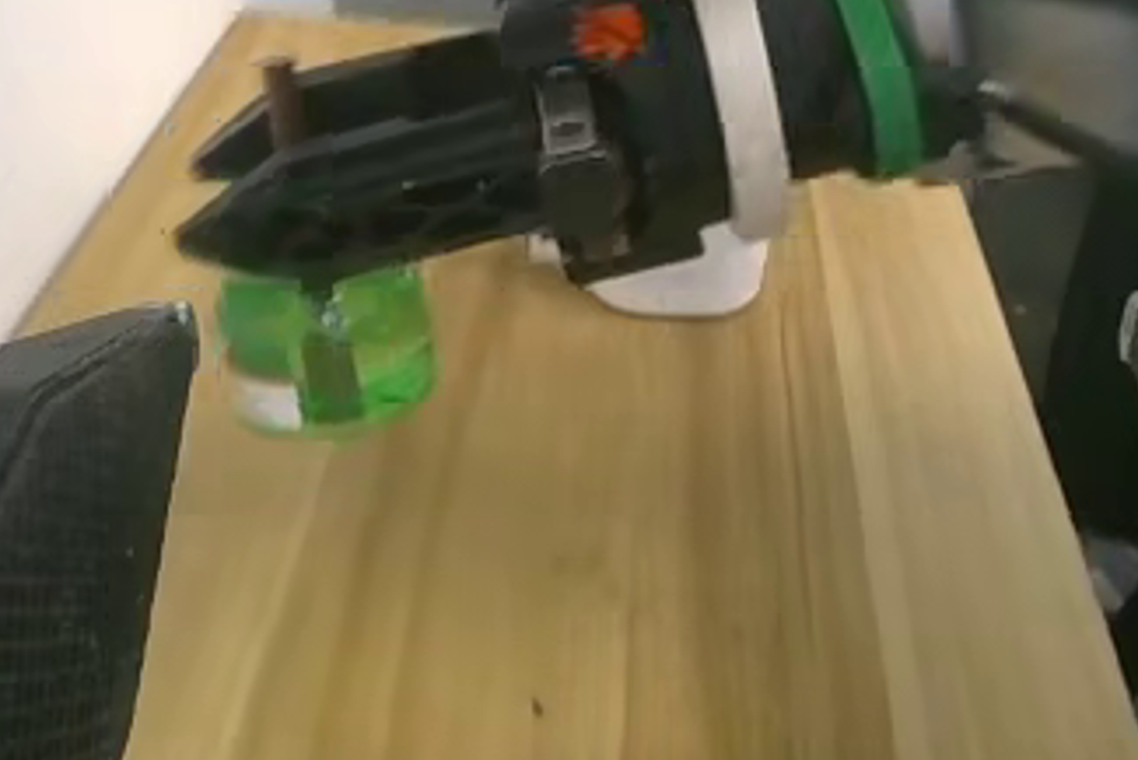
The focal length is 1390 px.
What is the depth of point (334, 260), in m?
0.28
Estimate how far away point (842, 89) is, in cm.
25.4
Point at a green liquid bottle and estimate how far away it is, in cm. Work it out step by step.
Location: (327, 358)
Edge pixels: (227, 359), (433, 350)
Size in the image = sqrt((433 - 227)^2 + (359 - 350)^2) = 206 px
True size ≈ 5.0 cm
Distance from the camera = focal length * true size / size in the image = 1390 * 5.0 / 206 = 33.7 cm
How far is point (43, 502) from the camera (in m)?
0.07
